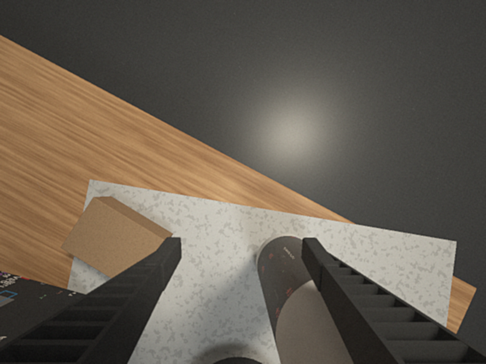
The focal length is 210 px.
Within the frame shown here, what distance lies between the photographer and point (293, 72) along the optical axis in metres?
0.89

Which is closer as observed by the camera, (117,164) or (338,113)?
(117,164)

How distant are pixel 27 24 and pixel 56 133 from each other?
1085 millimetres

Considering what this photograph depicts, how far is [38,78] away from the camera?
9.77 inches

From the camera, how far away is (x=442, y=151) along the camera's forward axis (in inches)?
34.97

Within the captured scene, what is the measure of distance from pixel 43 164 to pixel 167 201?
5.92 inches

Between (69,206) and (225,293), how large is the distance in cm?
20.7

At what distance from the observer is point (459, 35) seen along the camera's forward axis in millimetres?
913

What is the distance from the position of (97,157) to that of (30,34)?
43.26 inches

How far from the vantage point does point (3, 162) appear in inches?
9.56

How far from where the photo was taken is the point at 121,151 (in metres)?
0.25

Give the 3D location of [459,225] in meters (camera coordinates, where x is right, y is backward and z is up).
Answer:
(0.908, -0.877, -0.183)

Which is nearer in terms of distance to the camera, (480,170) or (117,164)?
(117,164)

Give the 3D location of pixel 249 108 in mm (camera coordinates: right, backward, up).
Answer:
(27, -873, 309)

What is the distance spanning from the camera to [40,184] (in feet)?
0.80

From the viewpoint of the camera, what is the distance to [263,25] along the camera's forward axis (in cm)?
89.0

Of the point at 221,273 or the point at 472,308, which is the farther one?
the point at 472,308
